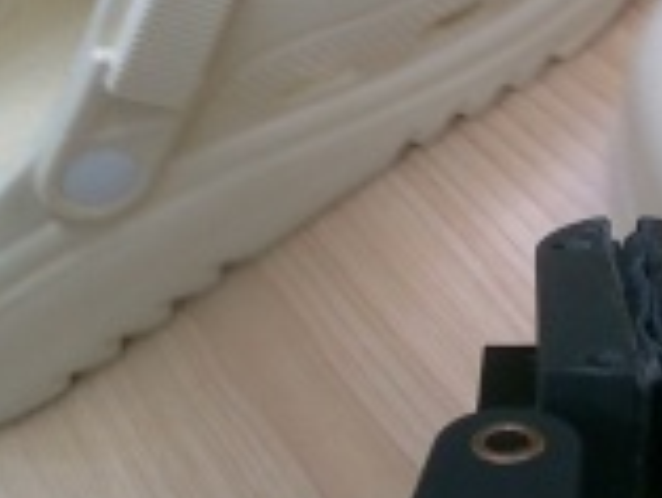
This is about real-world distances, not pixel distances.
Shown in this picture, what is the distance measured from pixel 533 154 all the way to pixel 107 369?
12.5cm

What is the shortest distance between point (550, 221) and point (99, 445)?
12.6 cm

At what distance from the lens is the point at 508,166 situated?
0.790 feet

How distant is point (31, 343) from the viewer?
243 millimetres

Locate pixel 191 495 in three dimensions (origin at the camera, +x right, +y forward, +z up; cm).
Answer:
(-3.1, 23.1, -5.9)

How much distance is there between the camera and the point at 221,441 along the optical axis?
23.5cm

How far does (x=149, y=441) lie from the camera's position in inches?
9.55

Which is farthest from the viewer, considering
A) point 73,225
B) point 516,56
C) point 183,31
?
point 516,56

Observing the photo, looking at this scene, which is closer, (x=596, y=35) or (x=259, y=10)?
(x=259, y=10)

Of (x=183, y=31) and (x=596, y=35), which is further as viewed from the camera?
(x=596, y=35)

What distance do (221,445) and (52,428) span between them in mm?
48

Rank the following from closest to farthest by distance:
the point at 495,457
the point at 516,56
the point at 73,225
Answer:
the point at 495,457
the point at 73,225
the point at 516,56

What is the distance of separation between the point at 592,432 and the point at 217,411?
0.565 feet

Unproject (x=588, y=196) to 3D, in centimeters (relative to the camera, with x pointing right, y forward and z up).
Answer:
(6.6, 22.8, 1.4)

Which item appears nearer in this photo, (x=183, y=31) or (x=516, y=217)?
(x=183, y=31)

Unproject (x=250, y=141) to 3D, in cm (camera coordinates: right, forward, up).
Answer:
(-1.8, 23.2, 2.6)

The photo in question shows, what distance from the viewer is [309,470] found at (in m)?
0.222

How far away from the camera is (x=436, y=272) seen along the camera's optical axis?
234 mm

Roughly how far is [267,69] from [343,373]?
2.94 inches

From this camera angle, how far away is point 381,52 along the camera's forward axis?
22.9 cm

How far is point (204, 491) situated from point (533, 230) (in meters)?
0.101

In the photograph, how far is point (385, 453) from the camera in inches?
8.50

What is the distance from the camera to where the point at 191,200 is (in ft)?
0.770
